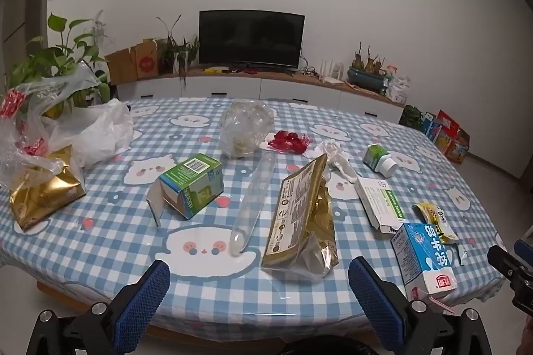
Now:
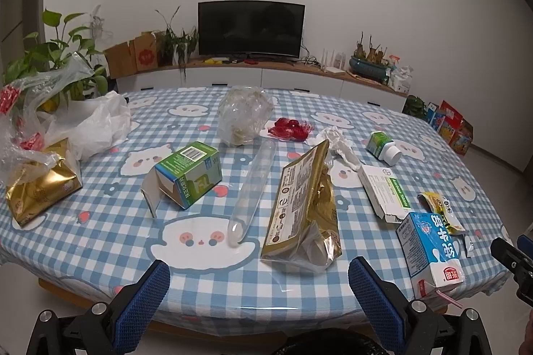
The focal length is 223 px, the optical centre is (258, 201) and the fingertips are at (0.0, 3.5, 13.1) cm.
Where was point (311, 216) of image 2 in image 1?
[310, 227]
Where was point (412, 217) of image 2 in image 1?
[406, 228]
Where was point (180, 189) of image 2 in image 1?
[184, 199]
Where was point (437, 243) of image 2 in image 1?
[430, 252]
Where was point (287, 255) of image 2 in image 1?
[286, 264]
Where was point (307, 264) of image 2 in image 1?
[306, 273]
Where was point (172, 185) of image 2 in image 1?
[176, 195]
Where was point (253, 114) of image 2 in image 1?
[254, 127]
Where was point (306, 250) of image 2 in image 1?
[305, 259]
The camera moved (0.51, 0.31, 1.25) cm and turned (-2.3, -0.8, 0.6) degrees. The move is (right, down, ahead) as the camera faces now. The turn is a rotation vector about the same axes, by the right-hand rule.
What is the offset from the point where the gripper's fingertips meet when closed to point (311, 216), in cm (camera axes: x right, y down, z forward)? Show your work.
Match in image 1: (310, 227)
Lens distortion: small
Without the rotation = (310, 227) rotated by (2.3, 0.8, -0.6) degrees = (313, 217)
Shift in x = 313 - 311 = 2 px, too small to triangulate
Depth by eye ~ 26.0 cm
Right of the camera ~ 6.4 cm
Down from the camera ~ 1.7 cm
From the fingertips = (right, down, depth) - fingertips = (6.4, 1.7, 26.0) - (0.0, 3.5, 13.1) = (6.4, -1.8, 12.9) cm
If I closed now, would that point be between the fingertips? no
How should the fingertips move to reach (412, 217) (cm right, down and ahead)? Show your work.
Match in image 1: (406, 228)
Lens distortion: too large to triangulate
Depth by eye ~ 23.3 cm
Right of the camera ~ 19.6 cm
Down from the camera ~ 2.0 cm
From the fingertips = (right, down, depth) - fingertips = (19.6, 2.0, 23.3) - (0.0, 3.5, 13.1) = (19.6, -1.5, 10.2) cm
If I closed now, would that point be between the fingertips? no
